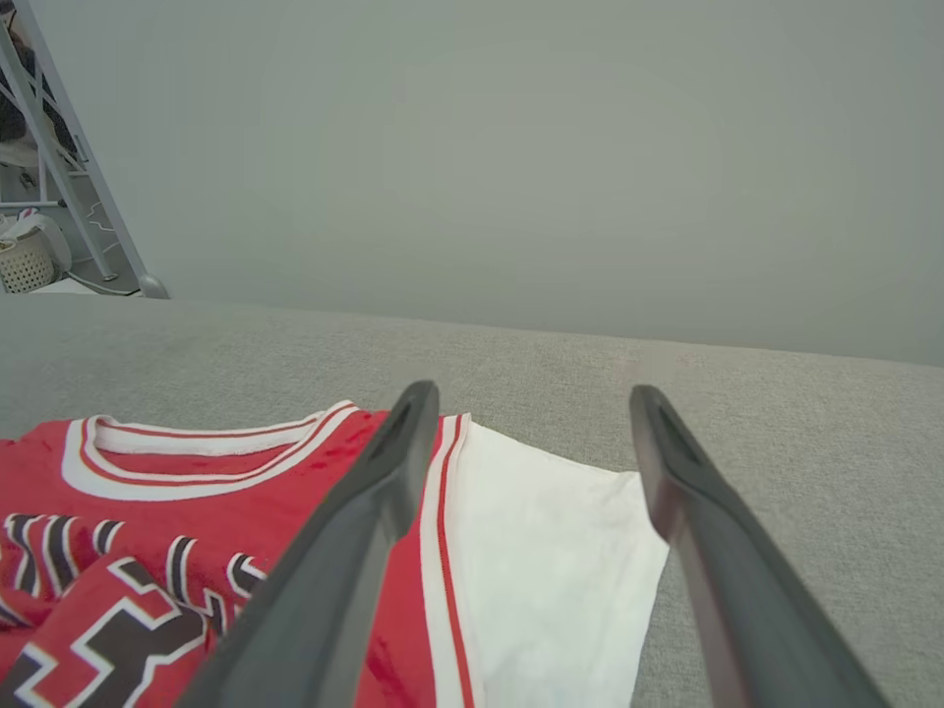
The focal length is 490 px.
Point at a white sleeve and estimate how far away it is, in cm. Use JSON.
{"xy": [554, 544], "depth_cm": 22.1}
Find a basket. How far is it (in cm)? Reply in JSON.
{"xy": [26, 264], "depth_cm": 106.7}
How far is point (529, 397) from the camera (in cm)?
31.0
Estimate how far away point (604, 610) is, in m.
0.20
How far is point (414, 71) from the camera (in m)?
0.46
